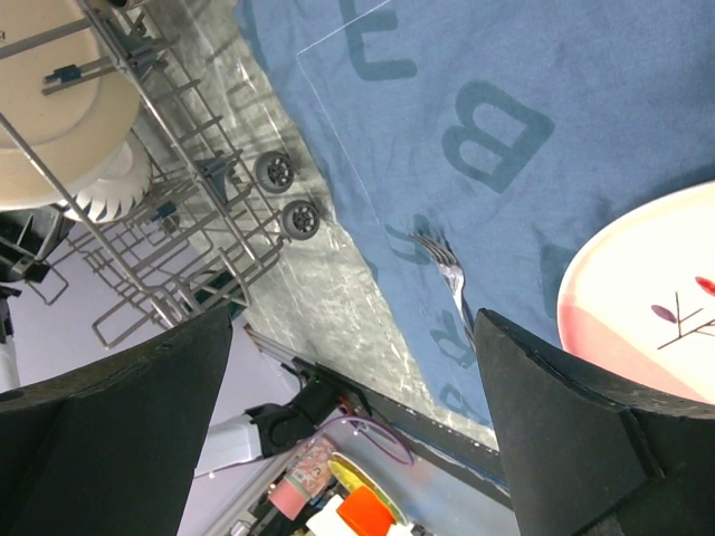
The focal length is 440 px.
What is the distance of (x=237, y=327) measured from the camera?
0.94m

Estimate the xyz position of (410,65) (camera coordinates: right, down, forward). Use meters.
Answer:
(0.023, -0.104, 0.226)

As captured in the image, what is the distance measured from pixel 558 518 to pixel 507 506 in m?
0.51

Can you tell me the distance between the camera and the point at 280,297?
2.097ft

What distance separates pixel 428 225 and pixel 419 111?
79 millimetres

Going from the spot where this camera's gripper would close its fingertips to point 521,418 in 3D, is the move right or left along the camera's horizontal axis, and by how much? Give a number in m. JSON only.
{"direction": "right", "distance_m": 0.042}

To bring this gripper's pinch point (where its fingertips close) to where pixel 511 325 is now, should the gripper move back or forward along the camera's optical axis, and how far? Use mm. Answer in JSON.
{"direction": "back", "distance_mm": 27}

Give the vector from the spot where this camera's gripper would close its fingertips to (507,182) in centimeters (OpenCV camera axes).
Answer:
(7.9, -6.2, 7.8)

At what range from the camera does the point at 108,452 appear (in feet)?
0.27

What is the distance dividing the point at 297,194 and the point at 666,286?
299 millimetres

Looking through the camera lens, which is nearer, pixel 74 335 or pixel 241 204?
pixel 241 204

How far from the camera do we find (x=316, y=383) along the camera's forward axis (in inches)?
28.22

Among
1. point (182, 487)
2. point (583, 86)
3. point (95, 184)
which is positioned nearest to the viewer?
point (182, 487)

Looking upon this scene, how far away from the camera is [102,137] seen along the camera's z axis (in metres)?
0.34

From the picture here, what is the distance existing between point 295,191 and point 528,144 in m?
0.25

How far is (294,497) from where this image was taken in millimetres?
972

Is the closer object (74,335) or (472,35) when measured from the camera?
(472,35)

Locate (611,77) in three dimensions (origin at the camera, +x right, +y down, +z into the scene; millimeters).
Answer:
(92, -71, 163)

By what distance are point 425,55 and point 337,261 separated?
24.8cm

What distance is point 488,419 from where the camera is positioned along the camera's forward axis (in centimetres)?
40.7

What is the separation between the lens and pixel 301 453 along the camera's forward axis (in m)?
1.03

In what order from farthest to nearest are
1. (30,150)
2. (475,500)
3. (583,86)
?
1. (475,500)
2. (30,150)
3. (583,86)

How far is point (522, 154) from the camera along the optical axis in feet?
0.69

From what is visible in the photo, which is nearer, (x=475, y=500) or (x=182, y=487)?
(x=182, y=487)

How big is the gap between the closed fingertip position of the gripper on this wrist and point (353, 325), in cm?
36.5

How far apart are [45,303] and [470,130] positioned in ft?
2.54

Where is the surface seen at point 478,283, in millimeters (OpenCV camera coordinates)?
(75, 11, 295)
